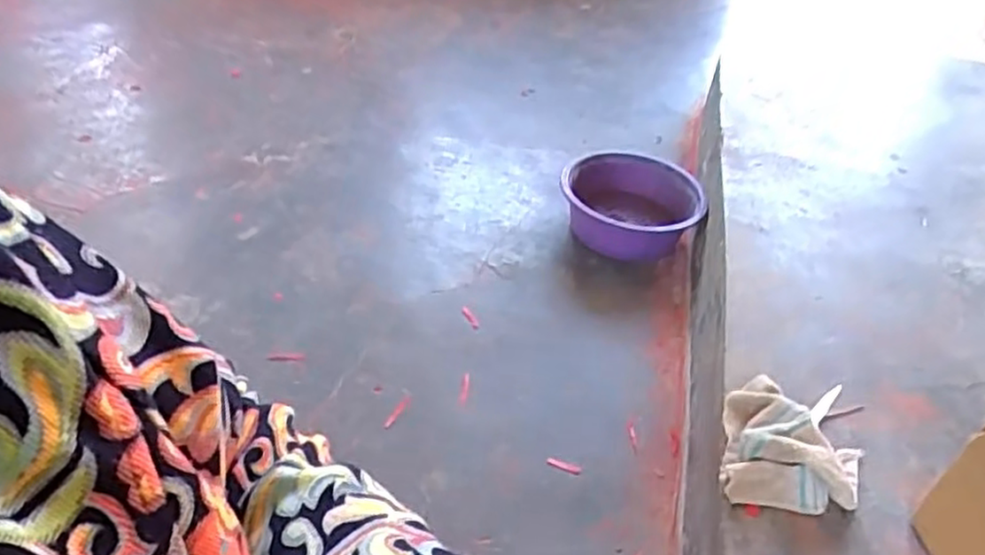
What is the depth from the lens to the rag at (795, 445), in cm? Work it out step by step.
Edge pixels: (724, 451), (863, 452)
True size parallel to the image plane ≈ 16.0 cm
Apparent size = √((863 - 724)² + (452 - 451)²) = 139 px
Focal length ≈ 700 px
Distance from the camera = focal length · true size / apparent size = 700 · 16.0 / 139 = 80.6 cm
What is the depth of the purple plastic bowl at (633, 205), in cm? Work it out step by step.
Edge pixels: (563, 195), (705, 195)
True size parallel to the image plane ≈ 28.2 cm
Apparent size = 705 - 563 = 142 px
Distance from the camera = focal length · true size / apparent size = 700 · 28.2 / 142 = 139.0 cm
